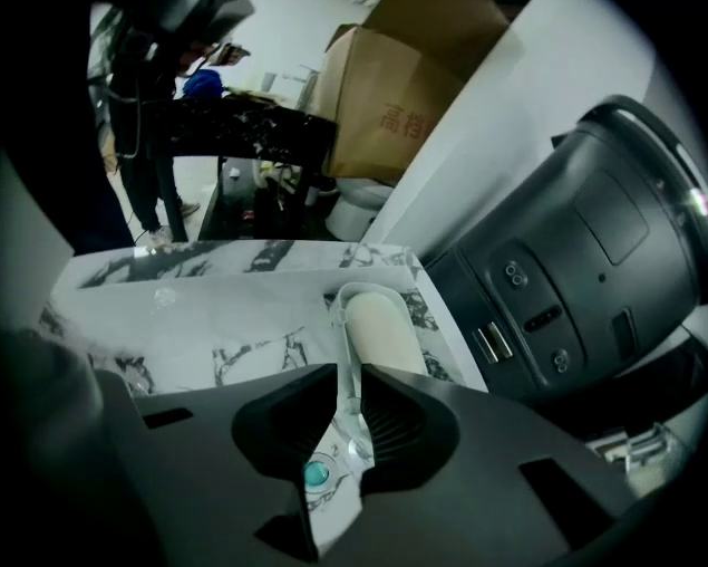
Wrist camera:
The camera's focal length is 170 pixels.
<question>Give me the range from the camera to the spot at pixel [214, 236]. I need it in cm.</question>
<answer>55</answer>
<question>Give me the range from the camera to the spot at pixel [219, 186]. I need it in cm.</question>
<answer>71</answer>
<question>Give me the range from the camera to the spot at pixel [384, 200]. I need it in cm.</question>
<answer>72</answer>
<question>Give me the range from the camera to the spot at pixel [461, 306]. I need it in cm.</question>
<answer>40</answer>
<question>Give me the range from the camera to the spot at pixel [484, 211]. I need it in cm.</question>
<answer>60</answer>
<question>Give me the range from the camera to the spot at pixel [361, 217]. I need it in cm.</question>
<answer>86</answer>
